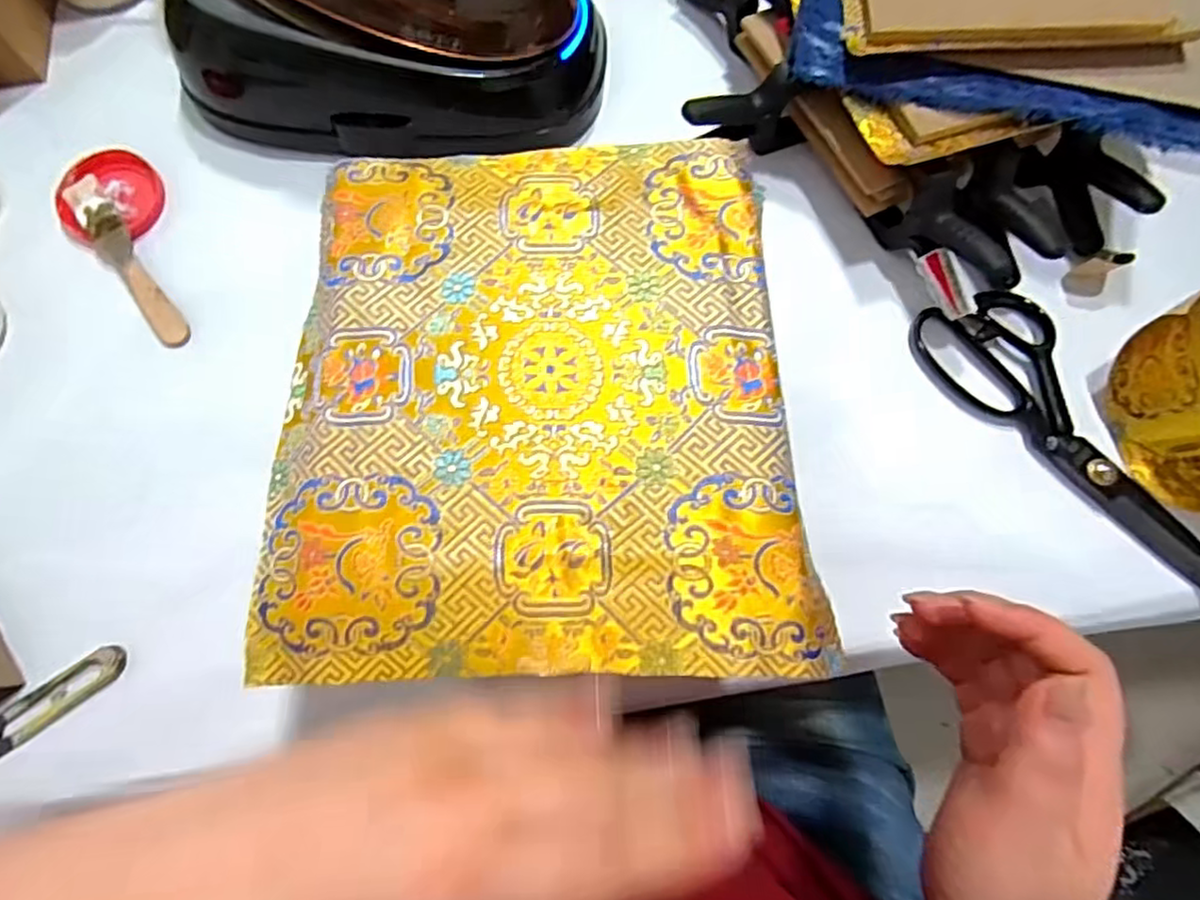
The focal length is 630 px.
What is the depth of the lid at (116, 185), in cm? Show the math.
Edge pixels: (53, 196), (166, 196)
True size across the line of sight ≈ 8.0 cm
Size in the image = 166 - 53 = 113 px
Depth = focal length * true size / size in the image = 630 * 8.0 / 113 = 44.6 cm
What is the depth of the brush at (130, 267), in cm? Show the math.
Edge pixels: (91, 210), (179, 347)
True size across the line of sight ≈ 11.1 cm
Size in the image = sqrt((179 - 91)^2 + (347 - 210)^2) = 163 px
Depth = focal length * true size / size in the image = 630 * 11.1 / 163 = 42.9 cm
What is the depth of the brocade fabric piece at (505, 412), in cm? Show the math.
Edge pixels: (246, 621), (835, 621)
True size across the line of sight ≈ 24.1 cm
Size in the image = 835 - 246 = 589 px
Depth = focal length * true size / size in the image = 630 * 24.1 / 589 = 25.8 cm
